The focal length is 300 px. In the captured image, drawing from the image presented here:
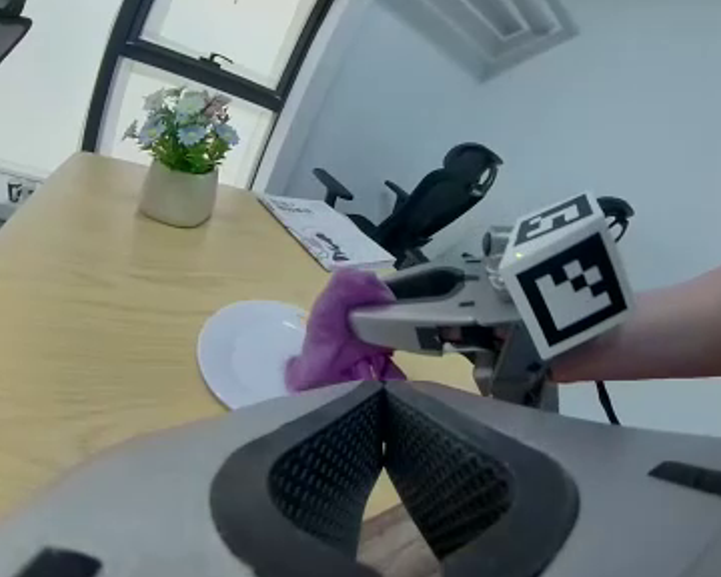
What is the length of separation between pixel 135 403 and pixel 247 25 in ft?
5.82

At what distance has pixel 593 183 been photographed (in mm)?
1095

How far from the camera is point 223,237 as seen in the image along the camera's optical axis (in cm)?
42.7

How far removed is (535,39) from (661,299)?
79.24 inches

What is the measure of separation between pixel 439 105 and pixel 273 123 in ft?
3.29

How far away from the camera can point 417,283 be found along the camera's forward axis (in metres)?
0.26

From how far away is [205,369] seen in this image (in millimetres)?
237

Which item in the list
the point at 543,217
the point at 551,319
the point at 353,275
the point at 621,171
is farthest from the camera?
the point at 621,171

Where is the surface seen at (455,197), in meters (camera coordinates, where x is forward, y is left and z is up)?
(1.141, -0.383, 0.361)

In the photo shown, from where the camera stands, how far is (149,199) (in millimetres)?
362

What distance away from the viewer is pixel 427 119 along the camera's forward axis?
5.262 ft

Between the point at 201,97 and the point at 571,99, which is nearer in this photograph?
the point at 201,97

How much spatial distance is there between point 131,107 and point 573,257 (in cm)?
190.2

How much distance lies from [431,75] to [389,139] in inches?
18.15

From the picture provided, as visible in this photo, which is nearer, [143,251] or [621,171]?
[143,251]

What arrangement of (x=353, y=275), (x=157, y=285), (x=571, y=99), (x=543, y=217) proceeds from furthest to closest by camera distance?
(x=571, y=99) > (x=157, y=285) > (x=353, y=275) > (x=543, y=217)

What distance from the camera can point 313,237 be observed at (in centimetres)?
54.0

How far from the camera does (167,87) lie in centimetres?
120.9

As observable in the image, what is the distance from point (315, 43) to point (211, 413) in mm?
1691

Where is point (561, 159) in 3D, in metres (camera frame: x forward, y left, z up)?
(1.213, -0.991, 0.606)

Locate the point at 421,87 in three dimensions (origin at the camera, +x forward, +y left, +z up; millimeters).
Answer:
(1460, -342, 1139)

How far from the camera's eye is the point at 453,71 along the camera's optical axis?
4.828 feet

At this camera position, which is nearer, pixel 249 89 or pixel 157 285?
pixel 157 285
